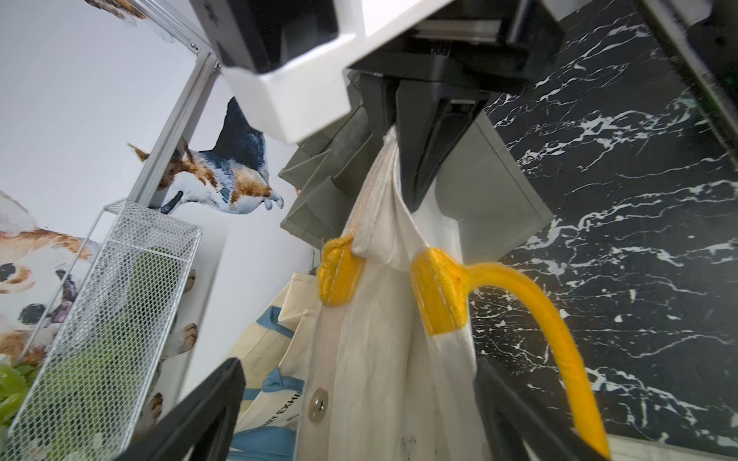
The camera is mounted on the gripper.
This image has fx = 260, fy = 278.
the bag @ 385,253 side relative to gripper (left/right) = right
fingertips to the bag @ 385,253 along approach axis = 6.0 centimeters
